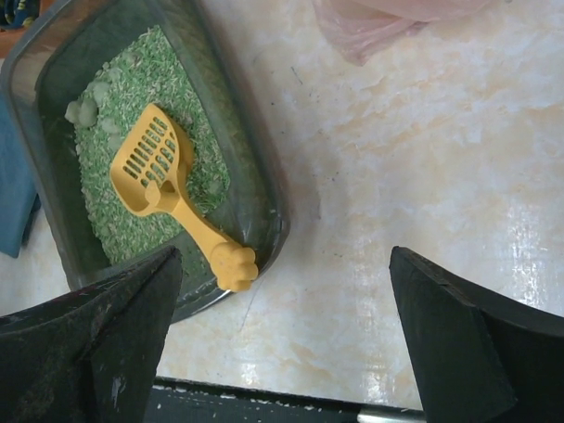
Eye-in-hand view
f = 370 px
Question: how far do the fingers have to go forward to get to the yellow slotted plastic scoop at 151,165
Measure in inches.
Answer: 8.5 inches

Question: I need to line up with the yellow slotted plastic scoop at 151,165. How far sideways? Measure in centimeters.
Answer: left: 16.0 centimeters

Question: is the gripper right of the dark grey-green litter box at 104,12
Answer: yes

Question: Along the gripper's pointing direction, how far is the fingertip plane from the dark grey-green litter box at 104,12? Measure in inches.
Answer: 13.5 inches

